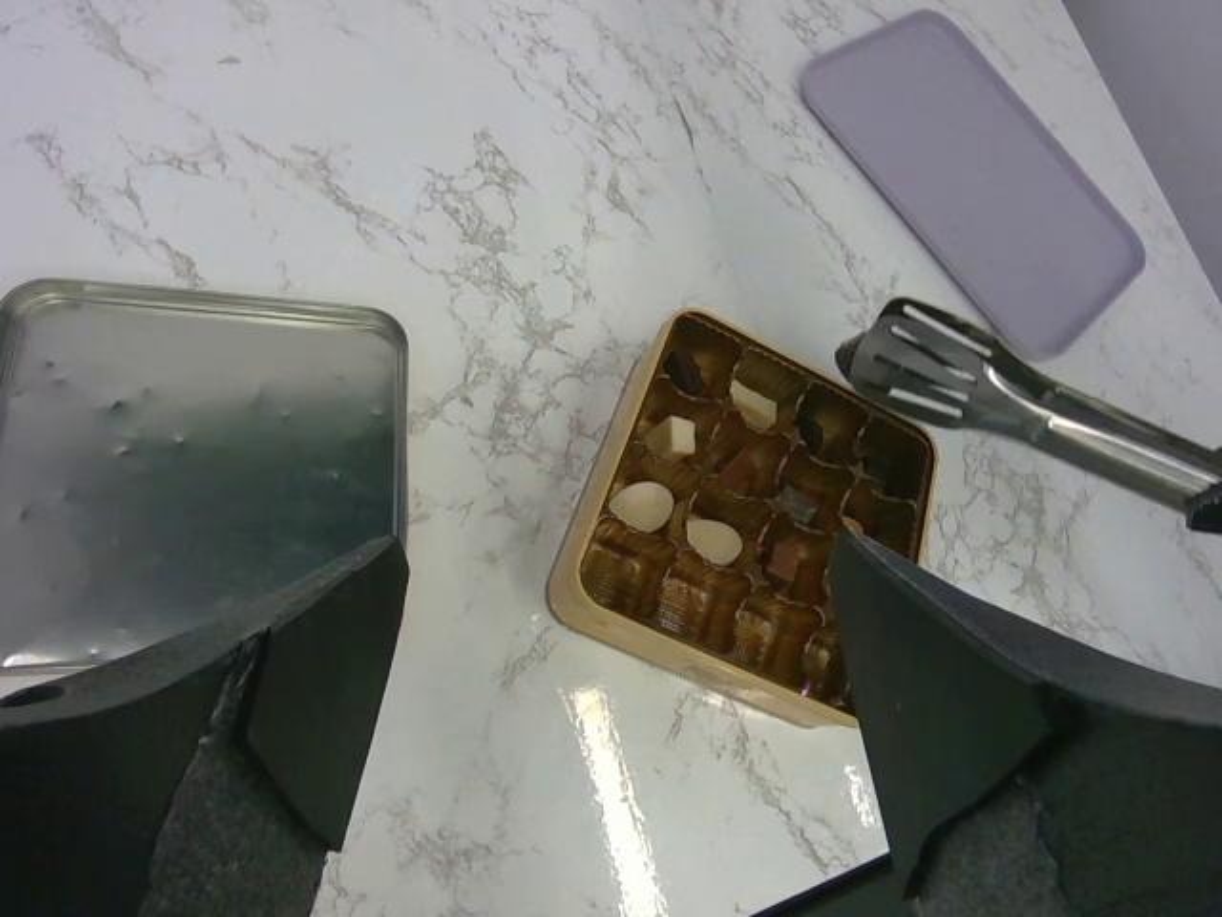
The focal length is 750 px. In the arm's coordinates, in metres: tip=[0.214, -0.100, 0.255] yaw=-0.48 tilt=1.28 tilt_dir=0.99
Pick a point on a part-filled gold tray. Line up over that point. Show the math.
Part-filled gold tray: at (766, 453)
Where the gripper would land: (462, 679)
Error right in the picture ≈ 0.157 m
Error up in the picture ≈ 0.125 m
Picture right, in the arm's axes = (cos(yaw), sin(yaw)) = (cos(-0.48), sin(-0.48)) = (0.887, -0.462)
Picture up, in the arm's axes = (-sin(yaw), cos(yaw)) = (0.462, 0.887)
Move = error right × picture right + error up × picture up = 0.157 × (0.887, -0.462) + 0.125 × (0.462, 0.887) = (0.197, 0.038) m
New position = tip + move = (0.214, -0.100) + (0.197, 0.038) = (0.411, -0.062) m
Distance to move = √(0.197² + 0.038²) = 0.201 m
Lined up before moving (within 0.02 m)? 0.201 ≥ 0.02, so no
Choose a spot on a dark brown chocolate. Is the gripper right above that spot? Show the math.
Dark brown chocolate: at (680, 363)
Where the gripper would land: (462, 679)
Error right in the picture ≈ 0.105 m
Error up in the picture ≈ 0.173 m
Picture right, in the arm's axes = (cos(yaw), sin(yaw)) = (cos(-0.48), sin(-0.48)) = (0.887, -0.462)
Picture up, in the arm's axes = (-sin(yaw), cos(yaw)) = (0.462, 0.887)
Move = error right × picture right + error up × picture up = 0.105 × (0.887, -0.462) + 0.173 × (0.462, 0.887) = (0.173, 0.105) m
New position = tip + move = (0.214, -0.100) + (0.173, 0.105) = (0.387, 0.005) m
Distance to move = √(0.173² + 0.105²) = 0.202 m
Lined up (within 0.02 m)? 0.202 ≥ 0.02, so no
